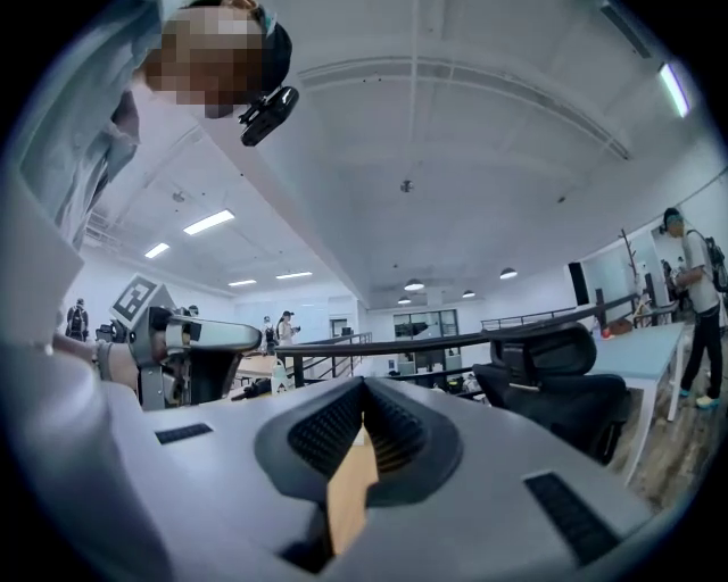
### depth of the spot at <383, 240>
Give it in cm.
428.3

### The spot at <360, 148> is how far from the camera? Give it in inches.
79.9

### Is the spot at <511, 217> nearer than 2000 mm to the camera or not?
No

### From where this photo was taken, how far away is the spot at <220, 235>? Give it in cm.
340.6

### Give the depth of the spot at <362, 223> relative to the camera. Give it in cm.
364.0

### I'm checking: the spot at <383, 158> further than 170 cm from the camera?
Yes

